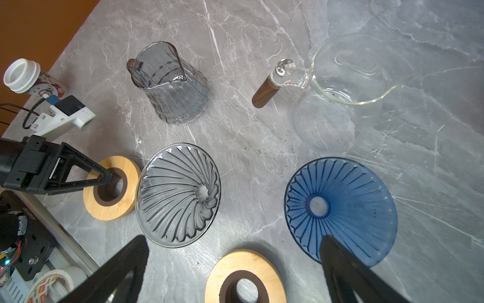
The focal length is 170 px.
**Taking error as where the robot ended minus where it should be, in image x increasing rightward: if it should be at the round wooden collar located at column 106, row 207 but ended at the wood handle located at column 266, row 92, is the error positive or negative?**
positive

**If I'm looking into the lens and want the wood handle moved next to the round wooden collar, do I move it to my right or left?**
right

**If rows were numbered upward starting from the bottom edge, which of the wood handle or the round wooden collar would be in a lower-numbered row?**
the round wooden collar

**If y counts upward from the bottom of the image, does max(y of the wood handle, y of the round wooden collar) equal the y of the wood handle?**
yes

